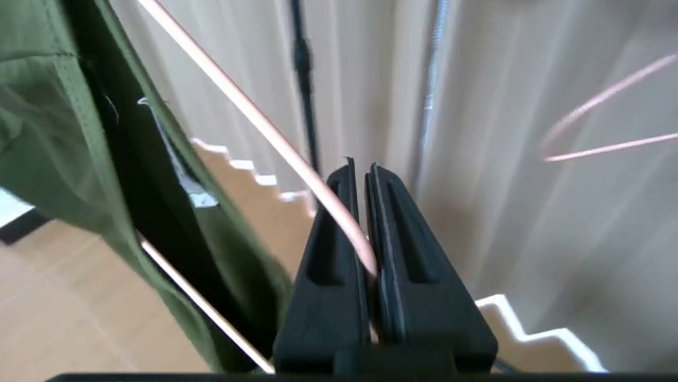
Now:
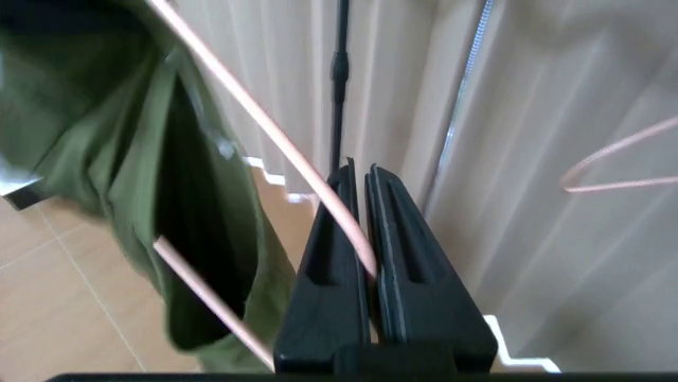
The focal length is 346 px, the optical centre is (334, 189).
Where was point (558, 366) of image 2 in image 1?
[575, 334]
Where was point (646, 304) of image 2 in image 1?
[658, 262]
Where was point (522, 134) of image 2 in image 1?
[505, 100]
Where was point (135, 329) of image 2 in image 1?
[139, 352]
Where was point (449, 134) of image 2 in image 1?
[428, 112]
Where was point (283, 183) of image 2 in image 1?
[274, 183]
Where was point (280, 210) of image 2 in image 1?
[272, 213]
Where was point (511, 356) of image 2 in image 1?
[526, 331]
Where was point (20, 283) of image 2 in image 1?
[19, 321]
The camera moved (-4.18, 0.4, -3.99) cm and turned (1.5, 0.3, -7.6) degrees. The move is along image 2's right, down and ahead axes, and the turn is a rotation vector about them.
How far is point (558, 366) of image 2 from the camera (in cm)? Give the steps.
Same point in image 1: (575, 334)
Lens distortion: small
Corrected for the turn = (575, 334) rotated by (-1.5, -0.3, 7.6) degrees = (553, 375)
Parallax in y = 375 − 366 = 9 px, too small to triangulate
Depth by eye ≈ 98.5 cm
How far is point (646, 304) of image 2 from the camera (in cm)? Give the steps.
Same point in image 1: (658, 262)
Lens distortion: small
Corrected for the turn = (658, 262) rotated by (-1.5, -0.3, 7.6) degrees = (644, 313)
Parallax in y = 313 − 304 = 9 px, too small to triangulate
Depth by eye ≈ 70.0 cm
